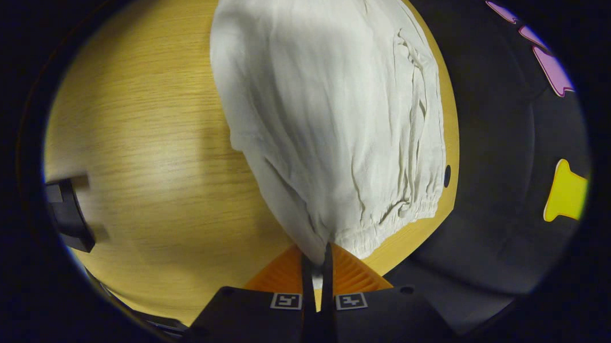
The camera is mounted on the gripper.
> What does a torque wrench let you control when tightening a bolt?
The amount of torque applied
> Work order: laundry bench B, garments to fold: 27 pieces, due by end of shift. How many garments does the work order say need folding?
The work order says 27 pieces need folding.
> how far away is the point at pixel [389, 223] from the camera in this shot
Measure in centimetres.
roughly 18.6 cm
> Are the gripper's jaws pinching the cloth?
Yes, by its lower tip.
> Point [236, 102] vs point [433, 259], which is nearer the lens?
point [236, 102]
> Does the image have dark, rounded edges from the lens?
Yes, the corners are black and the view is rounded like a wide fisheye image.
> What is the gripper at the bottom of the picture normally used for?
It is used to grasp, hold and move objects.
